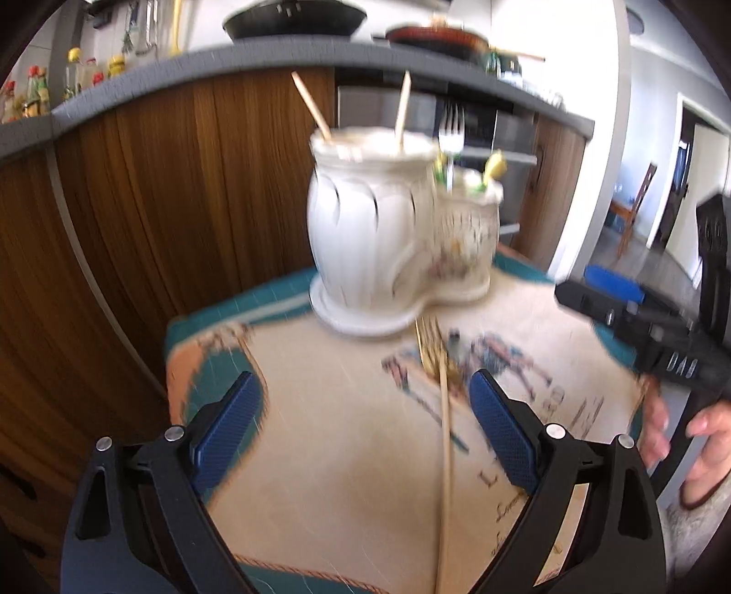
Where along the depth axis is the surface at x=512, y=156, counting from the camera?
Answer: 0.540 m.
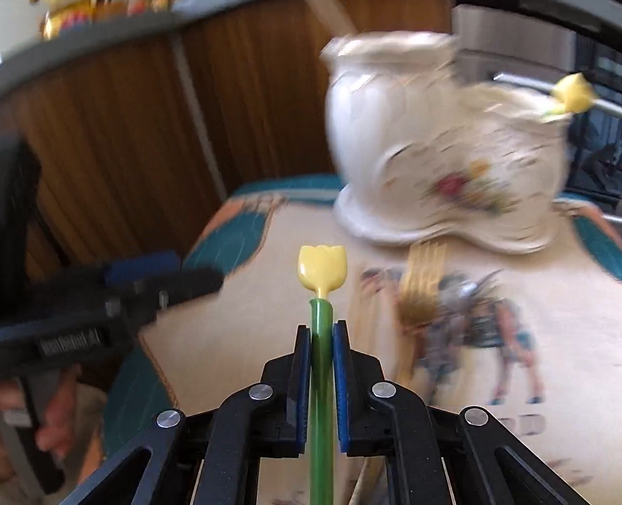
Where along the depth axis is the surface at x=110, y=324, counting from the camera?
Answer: 0.094 m.
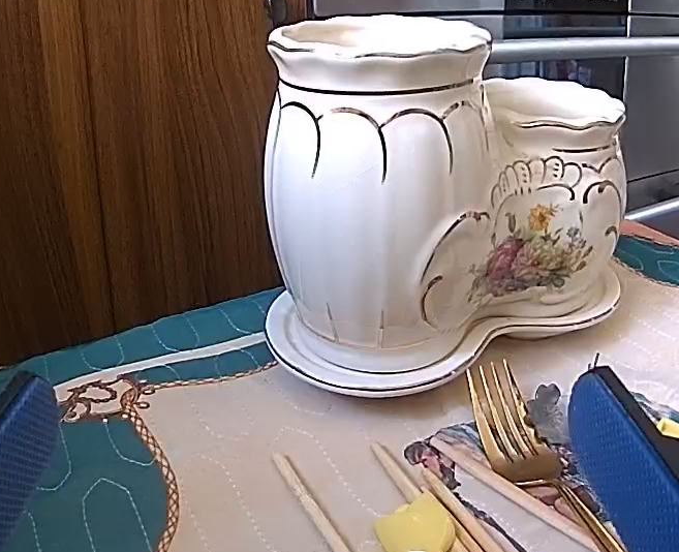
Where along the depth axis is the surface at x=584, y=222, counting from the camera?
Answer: 0.259 m.
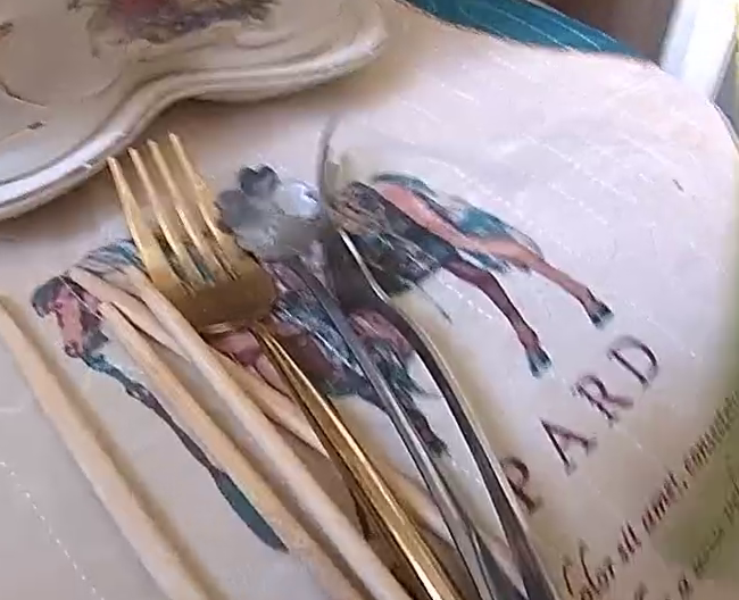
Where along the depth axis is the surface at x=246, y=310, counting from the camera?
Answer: 0.168 m.
